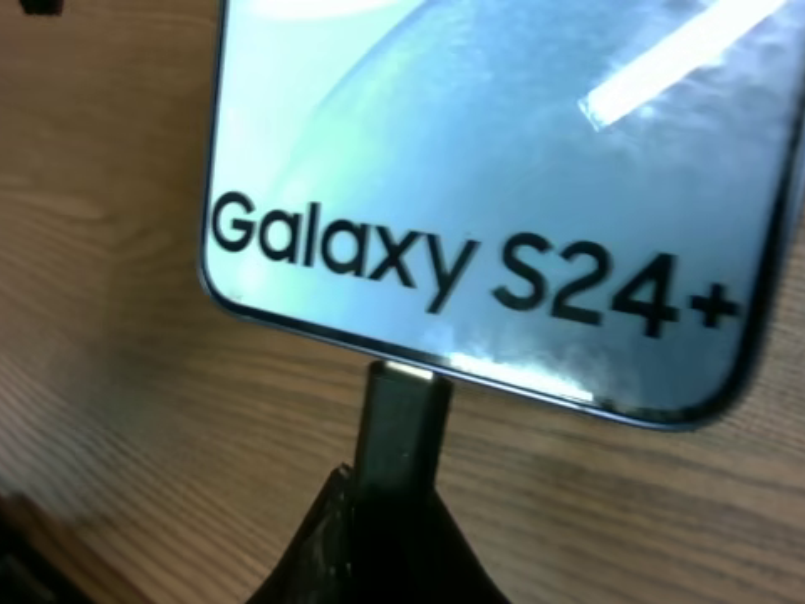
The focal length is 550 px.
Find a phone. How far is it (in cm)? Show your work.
Position in the image: (510, 168)
Edge pixels: (208, 166), (796, 217)
Size in the image = sqrt((796 - 208)^2 + (217 - 166)^2) = 590 px
Physical size ≈ 7.3 cm
Distance from the camera = focal length * physical size / size in the image = 550 * 7.3 / 590 = 6.8 cm
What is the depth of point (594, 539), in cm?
20.8
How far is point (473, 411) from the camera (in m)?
0.237
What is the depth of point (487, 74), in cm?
6.3
